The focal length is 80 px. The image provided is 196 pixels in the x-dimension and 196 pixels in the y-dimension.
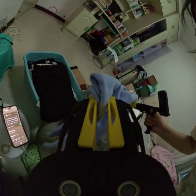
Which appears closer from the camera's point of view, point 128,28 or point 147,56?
point 128,28

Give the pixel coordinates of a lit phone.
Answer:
[15, 126]

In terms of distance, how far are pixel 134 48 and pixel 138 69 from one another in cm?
92.4

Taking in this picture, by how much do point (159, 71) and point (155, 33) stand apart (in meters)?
1.598

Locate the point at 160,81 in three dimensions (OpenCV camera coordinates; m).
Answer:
(2.602, -0.673, 2.817)

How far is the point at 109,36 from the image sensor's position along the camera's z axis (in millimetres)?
2446

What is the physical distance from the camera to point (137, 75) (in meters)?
3.083

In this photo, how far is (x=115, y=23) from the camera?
206.6 centimetres

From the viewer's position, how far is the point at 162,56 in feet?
9.057

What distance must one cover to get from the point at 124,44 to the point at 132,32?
58.3 centimetres

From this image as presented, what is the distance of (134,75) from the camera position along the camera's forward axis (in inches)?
122.06

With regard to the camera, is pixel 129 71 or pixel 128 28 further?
pixel 129 71

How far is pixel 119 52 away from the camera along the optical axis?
303.6 centimetres

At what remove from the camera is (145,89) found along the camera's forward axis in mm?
2926

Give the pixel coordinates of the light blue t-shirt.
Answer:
(105, 86)

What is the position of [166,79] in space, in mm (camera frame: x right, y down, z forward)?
(2847, -758, 2627)

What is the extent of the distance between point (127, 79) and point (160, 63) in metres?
1.785

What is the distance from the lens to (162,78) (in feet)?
9.060
